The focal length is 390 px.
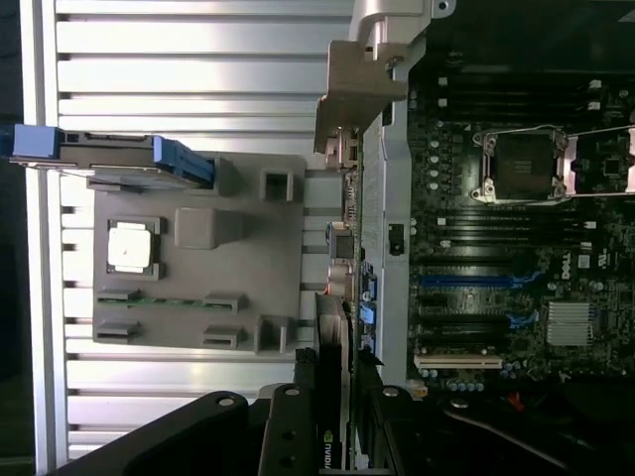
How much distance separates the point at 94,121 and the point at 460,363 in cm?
45.4

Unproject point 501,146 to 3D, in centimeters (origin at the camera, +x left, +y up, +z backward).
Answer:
(-18.4, 9.6, -38.6)

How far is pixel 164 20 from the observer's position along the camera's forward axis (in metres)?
0.40

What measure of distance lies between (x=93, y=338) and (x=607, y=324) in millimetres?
523

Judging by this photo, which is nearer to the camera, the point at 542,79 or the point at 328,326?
the point at 328,326

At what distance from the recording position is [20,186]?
1.26 m

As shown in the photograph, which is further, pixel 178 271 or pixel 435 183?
pixel 178 271

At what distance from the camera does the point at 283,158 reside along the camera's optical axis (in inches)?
15.94

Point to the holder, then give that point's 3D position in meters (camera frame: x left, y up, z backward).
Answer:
[197,288], at (0.124, -0.048, -0.409)

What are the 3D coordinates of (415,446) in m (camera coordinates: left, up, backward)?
(-0.020, -0.042, -0.080)

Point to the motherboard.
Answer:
(495, 267)

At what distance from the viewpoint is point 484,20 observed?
0.28 meters

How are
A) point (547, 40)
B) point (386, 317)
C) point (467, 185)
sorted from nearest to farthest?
point (386, 317) → point (547, 40) → point (467, 185)

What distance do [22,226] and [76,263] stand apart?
111.2 centimetres

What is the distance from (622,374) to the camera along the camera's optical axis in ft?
1.30

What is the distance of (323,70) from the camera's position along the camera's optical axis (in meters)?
0.40

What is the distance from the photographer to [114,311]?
1.340 feet

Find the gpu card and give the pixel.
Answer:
(329, 397)

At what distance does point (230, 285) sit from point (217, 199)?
90 millimetres

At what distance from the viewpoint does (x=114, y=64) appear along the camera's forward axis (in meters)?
0.41
